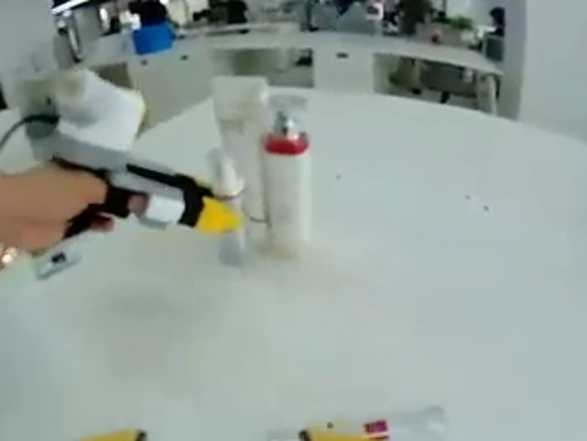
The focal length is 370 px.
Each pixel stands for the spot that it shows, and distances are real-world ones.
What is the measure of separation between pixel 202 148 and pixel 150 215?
1.370 feet

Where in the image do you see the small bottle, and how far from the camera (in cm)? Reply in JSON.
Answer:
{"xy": [232, 250], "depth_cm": 38.9}

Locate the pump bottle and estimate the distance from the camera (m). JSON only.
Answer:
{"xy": [287, 187], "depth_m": 0.351}

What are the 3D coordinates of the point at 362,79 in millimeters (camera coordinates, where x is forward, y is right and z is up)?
(2175, 459, 882)

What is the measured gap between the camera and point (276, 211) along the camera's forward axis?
14.59 inches

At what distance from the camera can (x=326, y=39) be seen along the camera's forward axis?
103.33 inches

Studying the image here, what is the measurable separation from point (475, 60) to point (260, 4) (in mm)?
4513

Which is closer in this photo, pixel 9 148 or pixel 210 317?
pixel 210 317

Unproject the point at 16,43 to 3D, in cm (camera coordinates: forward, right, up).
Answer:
(307.4, -306.9, 228.4)

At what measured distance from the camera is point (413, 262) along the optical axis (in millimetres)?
386

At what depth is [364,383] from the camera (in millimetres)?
263

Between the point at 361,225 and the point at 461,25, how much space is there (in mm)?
4863

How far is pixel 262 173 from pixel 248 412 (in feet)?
0.725

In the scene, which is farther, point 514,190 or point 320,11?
point 320,11

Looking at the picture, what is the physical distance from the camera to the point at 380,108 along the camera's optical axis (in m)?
0.893

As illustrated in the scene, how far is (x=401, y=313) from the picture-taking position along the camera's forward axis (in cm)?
32.4

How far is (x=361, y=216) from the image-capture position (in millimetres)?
461

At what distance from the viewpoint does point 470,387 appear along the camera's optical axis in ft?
0.832

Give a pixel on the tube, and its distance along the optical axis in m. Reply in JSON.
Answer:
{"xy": [239, 134], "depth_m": 0.349}

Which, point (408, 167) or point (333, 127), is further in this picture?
point (333, 127)
